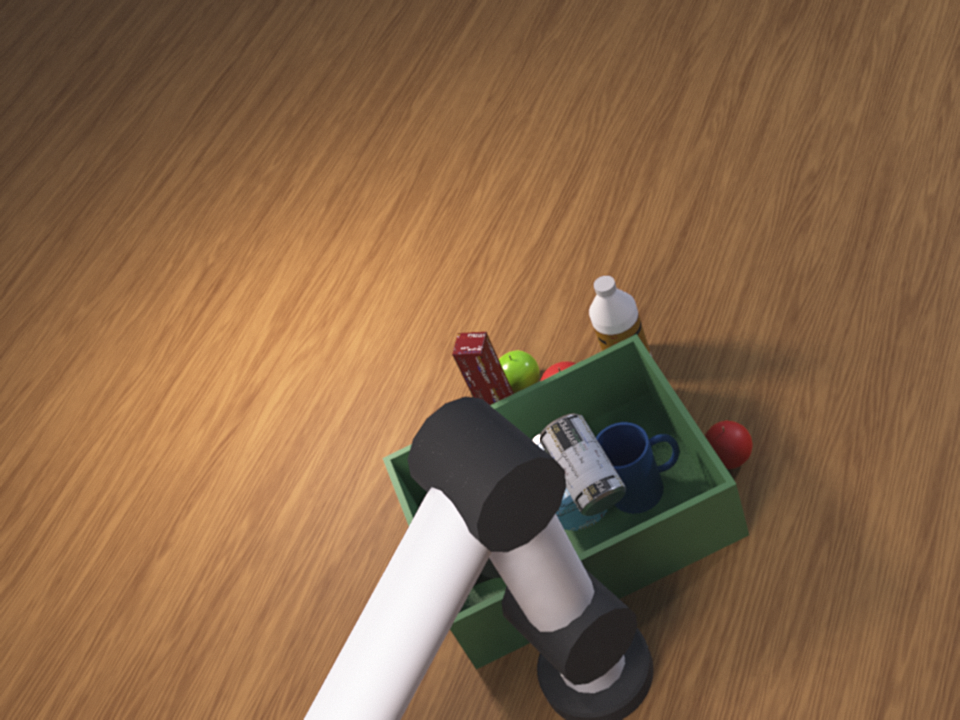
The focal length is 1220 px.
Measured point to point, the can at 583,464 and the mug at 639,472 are 0.10 metres apart.
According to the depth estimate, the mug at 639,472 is 1.61 metres from the camera.
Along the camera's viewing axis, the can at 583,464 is 1.56 metres out.
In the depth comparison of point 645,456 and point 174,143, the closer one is point 645,456.
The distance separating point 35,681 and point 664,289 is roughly 1.12 metres.
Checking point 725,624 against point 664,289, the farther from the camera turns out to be point 664,289.
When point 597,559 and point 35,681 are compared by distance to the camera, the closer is point 597,559.
